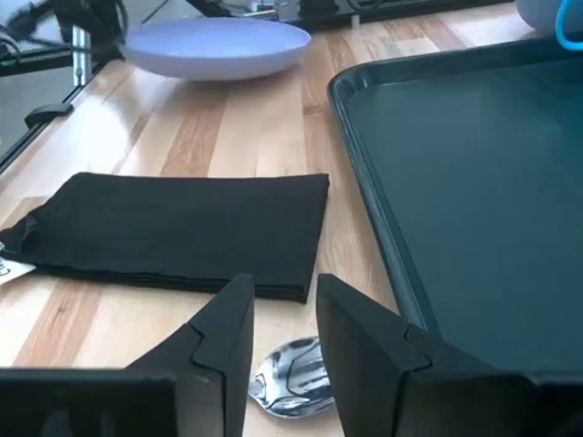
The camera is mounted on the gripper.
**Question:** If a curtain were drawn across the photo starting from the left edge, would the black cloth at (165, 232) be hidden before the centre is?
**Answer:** Yes

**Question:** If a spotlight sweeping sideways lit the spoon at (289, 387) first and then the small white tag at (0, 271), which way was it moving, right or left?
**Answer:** Left

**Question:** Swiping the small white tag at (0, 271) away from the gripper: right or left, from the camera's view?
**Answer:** Left

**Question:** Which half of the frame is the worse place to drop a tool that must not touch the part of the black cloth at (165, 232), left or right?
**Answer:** Left

